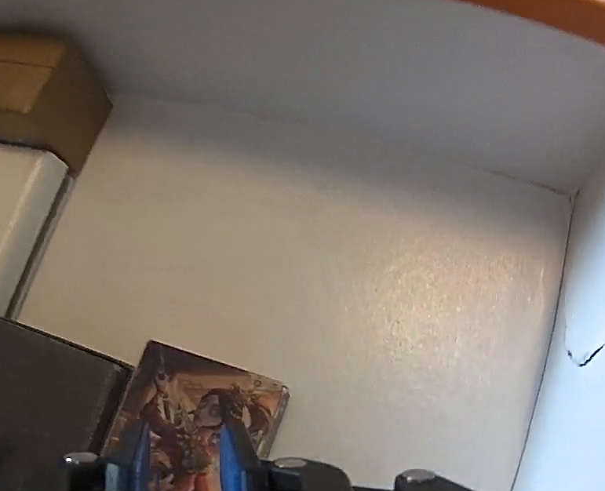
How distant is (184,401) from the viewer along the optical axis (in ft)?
0.69

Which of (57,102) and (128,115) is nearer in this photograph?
(57,102)

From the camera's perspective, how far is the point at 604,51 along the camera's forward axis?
6.56 inches

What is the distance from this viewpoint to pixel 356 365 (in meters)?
0.23

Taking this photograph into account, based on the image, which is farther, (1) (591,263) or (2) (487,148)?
(2) (487,148)

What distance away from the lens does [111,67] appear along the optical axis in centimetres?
26.7

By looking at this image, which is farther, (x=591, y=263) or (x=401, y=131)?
(x=401, y=131)

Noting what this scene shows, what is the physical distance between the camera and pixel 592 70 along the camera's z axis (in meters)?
0.18

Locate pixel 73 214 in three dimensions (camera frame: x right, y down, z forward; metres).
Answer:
(-0.110, -0.016, 0.270)

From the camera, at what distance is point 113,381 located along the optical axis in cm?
20.8

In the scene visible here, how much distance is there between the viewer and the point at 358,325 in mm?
240

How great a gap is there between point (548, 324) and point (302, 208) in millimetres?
119

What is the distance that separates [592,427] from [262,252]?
0.15m

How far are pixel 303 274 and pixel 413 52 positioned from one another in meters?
0.10

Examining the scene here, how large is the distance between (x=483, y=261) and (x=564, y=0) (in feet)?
0.39

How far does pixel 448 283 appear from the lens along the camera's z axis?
243 millimetres

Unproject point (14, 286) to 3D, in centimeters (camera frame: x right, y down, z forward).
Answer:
(-13.2, 1.8, 24.7)

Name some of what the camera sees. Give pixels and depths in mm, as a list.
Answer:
- dark grey box (30, 394): 208 mm
- gold box (27, 93): 232 mm
- picture-printed box (203, 394): 212 mm
